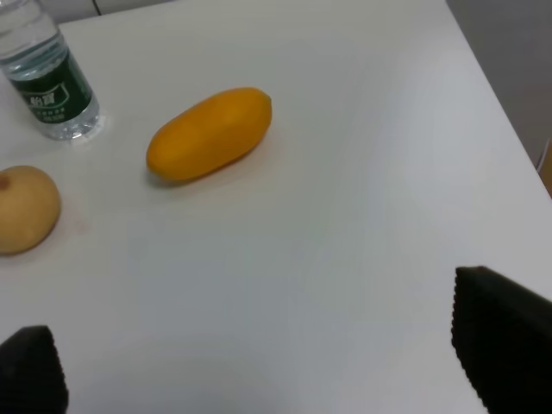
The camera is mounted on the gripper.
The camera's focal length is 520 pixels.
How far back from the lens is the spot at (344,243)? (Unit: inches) I'd estimate 15.3 inches.
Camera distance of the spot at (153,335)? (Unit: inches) The depth is 14.2 inches.
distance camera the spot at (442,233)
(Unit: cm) 38.5 centimetres, roughly.
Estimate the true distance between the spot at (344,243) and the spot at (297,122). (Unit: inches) Somewhere around 5.5 inches.
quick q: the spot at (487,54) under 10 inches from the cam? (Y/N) N
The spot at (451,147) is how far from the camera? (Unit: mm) The spot at (451,147) sits about 437 millimetres away.
